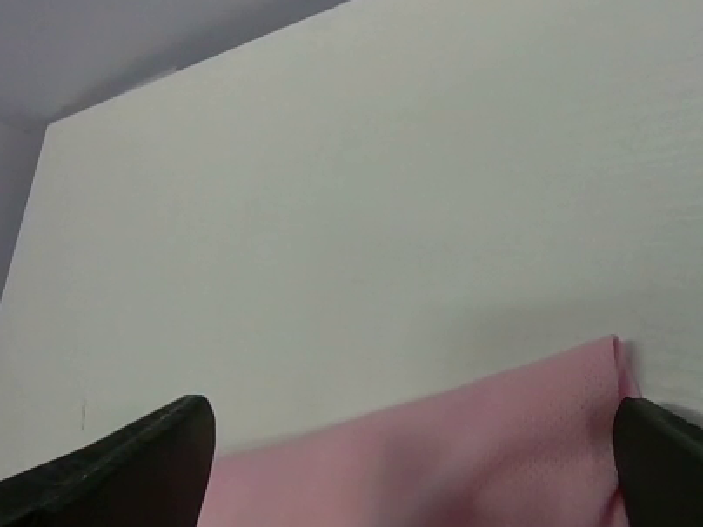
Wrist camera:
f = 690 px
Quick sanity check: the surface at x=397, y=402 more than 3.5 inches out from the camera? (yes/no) yes
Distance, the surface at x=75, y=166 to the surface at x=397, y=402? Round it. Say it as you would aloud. fourteen inches
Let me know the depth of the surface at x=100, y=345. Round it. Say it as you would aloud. fourteen inches
